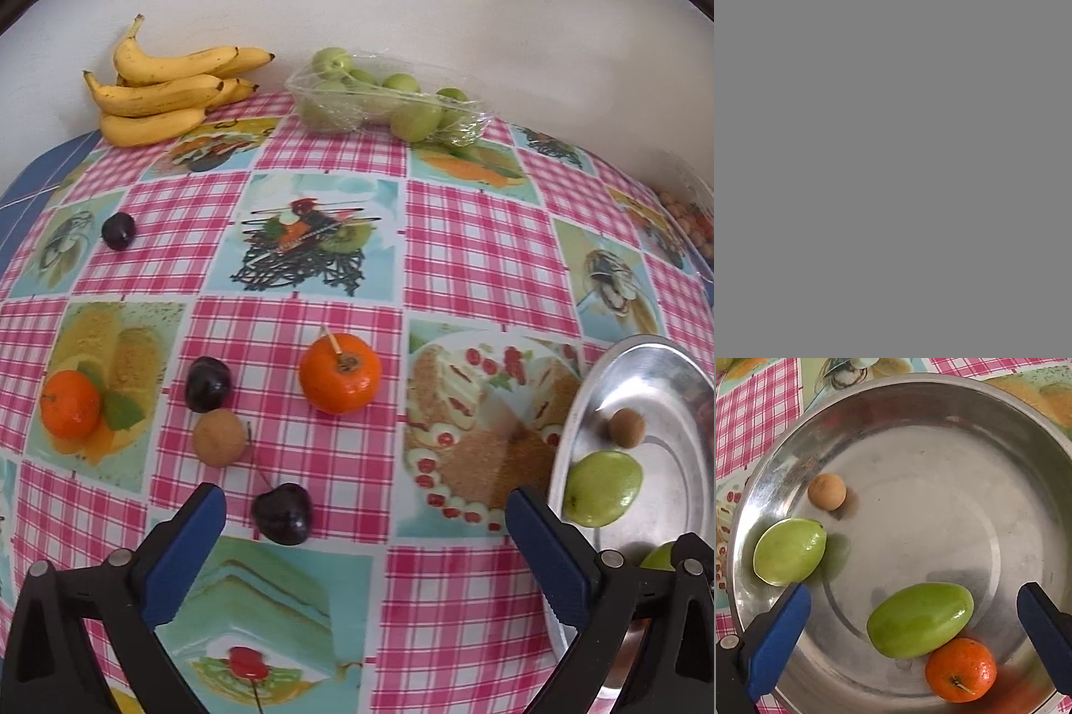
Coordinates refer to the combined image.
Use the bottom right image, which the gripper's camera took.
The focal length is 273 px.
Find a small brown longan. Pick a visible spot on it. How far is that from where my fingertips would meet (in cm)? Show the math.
Where the fingertips would meet: at (913, 585), depth ≈ 12.9 cm
Small brown longan: at (826, 491), depth ≈ 16.9 cm
Forward = object depth - fingertip depth = 16.9 - 12.9 = 4.0 cm
Right of the fingertips ≈ -5.6 cm
Down from the fingertips ≈ -4.8 cm
Distance = √(forward² + right² + down²) = √(4.0² + (-5.6)² + (-4.8)²) = 8.4 cm
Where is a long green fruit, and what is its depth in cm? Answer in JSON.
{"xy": [920, 619], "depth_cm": 12.4}
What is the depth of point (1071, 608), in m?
0.126
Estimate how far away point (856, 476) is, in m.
0.187
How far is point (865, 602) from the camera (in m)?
0.162
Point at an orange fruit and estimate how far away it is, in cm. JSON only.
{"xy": [959, 669], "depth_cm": 11.6}
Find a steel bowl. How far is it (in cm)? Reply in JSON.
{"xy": [1002, 453], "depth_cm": 16.7}
